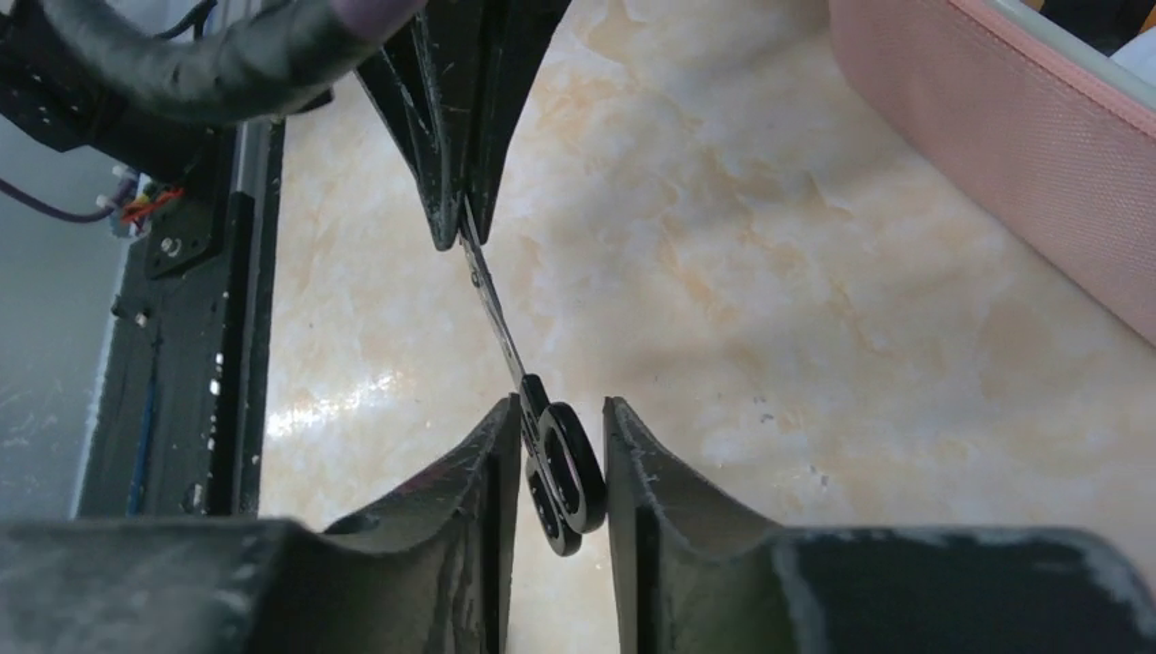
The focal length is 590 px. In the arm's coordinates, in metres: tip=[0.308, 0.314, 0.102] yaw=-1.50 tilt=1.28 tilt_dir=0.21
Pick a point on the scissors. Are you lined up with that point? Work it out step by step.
Scissors: at (563, 473)
Going straight down, the gripper lands at: (581, 421)
Error right in the image ≈ -0.006 m
Error up in the image ≈ -0.014 m
Image right, in the arm's axes = (cos(yaw), sin(yaw)) = (cos(-1.50), sin(-1.50)) = (0.071, -0.997)
Image up, in the arm's axes = (-sin(yaw), cos(yaw)) = (0.997, 0.071)
Move = error right · image right + error up · image up = -0.006 · (0.071, -0.997) + (-0.014) · (0.997, 0.071) = (-0.014, 0.005) m
Target = tip + move = (0.308, 0.314) + (-0.014, 0.005) = (0.294, 0.319) m
Length of the move = √((-0.014)² + 0.005²) = 0.015 m
Lined up (within 0.02 m)? 0.015 < 0.02, so yes
